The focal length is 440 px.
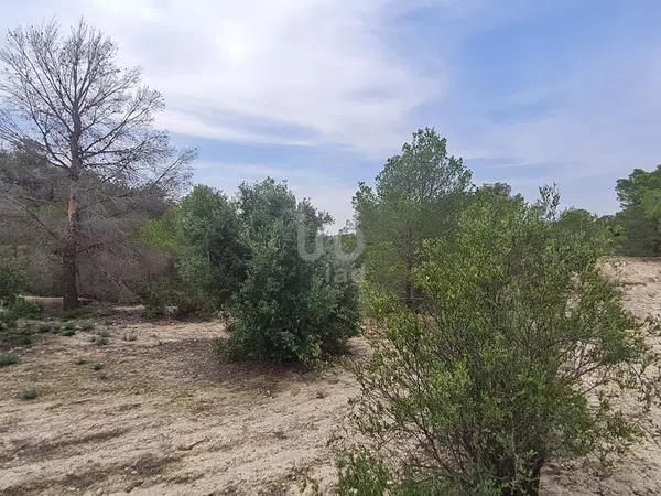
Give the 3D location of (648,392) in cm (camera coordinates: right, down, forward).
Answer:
(181, 83, 252)

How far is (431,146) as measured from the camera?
920cm

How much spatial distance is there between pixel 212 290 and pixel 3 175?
885cm

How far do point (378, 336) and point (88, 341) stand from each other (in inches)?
284

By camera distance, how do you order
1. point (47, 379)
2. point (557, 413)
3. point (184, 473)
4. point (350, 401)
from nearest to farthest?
point (557, 413) → point (350, 401) → point (184, 473) → point (47, 379)

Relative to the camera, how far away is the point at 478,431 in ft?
7.64

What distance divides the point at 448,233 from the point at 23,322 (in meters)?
9.16

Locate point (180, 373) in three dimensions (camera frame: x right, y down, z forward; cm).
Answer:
(-216, 180, 635)

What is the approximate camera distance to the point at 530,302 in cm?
247

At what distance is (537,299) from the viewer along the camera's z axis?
8.07 feet

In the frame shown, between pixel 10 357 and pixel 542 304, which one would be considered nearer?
pixel 542 304

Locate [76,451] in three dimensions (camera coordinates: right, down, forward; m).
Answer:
(-2.26, 1.81, 3.93)

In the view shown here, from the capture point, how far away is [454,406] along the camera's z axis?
7.07 ft

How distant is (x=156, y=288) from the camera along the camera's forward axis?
11414 millimetres

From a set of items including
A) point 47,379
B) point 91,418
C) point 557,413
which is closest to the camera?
point 557,413

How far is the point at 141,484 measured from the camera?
343cm

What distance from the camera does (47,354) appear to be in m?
7.11

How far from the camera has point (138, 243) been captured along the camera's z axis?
41.2 ft

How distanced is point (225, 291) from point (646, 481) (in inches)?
206

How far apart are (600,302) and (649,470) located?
6.72 ft

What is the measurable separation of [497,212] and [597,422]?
139 centimetres

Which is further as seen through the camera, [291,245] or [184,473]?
[291,245]

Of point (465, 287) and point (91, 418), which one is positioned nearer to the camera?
point (465, 287)
